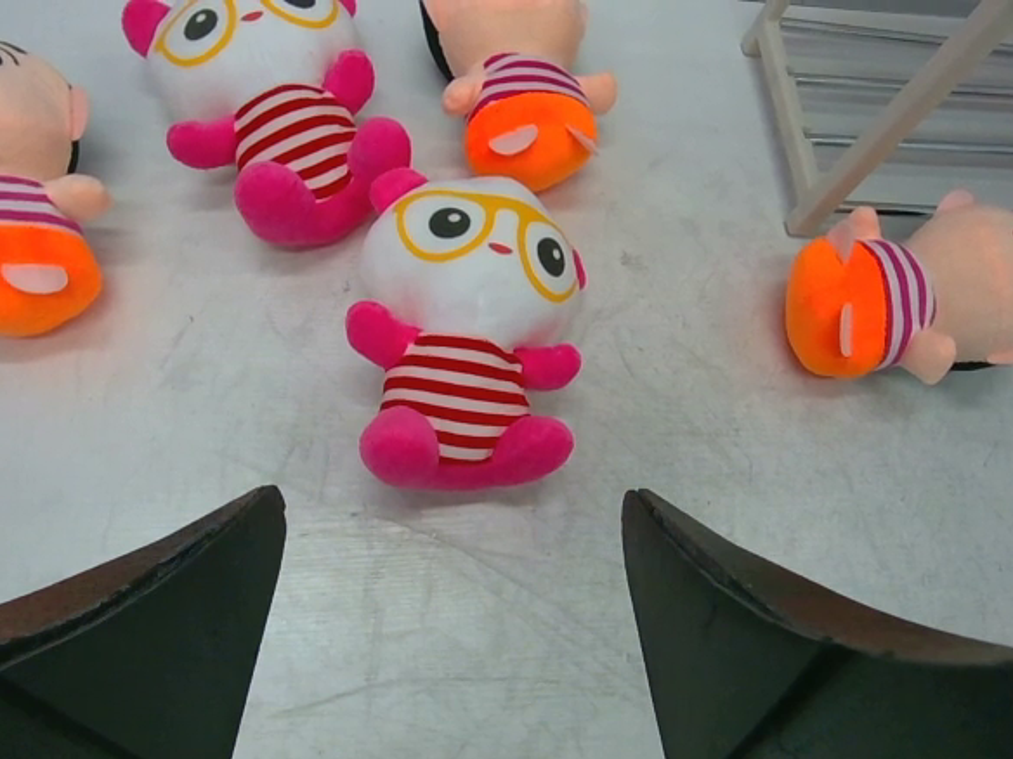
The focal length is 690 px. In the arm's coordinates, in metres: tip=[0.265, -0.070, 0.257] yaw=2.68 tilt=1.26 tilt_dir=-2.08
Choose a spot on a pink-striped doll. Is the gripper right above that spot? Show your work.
Pink-striped doll: pixel (264, 82)
Spot straight below the gripper: (412, 612)
Offset right in the picture: about -0.102 m
Offset up in the picture: about 0.290 m
Picture right, in the arm's axes = (cos(yaw), sin(yaw)) = (cos(2.68), sin(2.68)) = (-0.895, 0.445)
Picture up, in the arm's axes = (-sin(yaw), cos(yaw)) = (-0.445, -0.895)
Move = offset right * picture right + offset up * picture up = -0.102 * (-0.895, 0.445) + 0.290 * (-0.445, -0.895) = (-0.038, -0.305) m
New position = tip + move = (0.265, -0.070) + (-0.038, -0.305) = (0.227, -0.375) m
Length of the move = sqrt((-0.038)^2 + (-0.305)^2) = 0.307 m
Lined up (within 0.02 m)? 0.307 >= 0.02, so no
